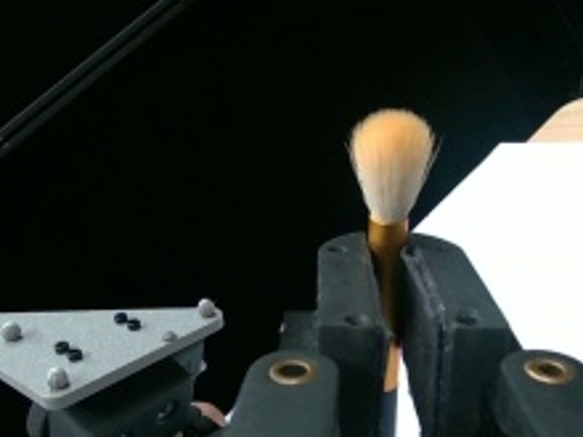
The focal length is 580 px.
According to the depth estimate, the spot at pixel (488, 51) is 1.50 m from the camera.
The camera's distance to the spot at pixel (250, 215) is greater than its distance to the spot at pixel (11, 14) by 0.20 m.
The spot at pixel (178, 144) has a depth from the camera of 1.18 m.
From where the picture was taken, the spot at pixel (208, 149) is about 1.21 m away.
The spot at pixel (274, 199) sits 1.28 m from the camera.
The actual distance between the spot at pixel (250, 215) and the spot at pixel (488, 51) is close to 0.79 m.
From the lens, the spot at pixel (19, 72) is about 1.07 m away.
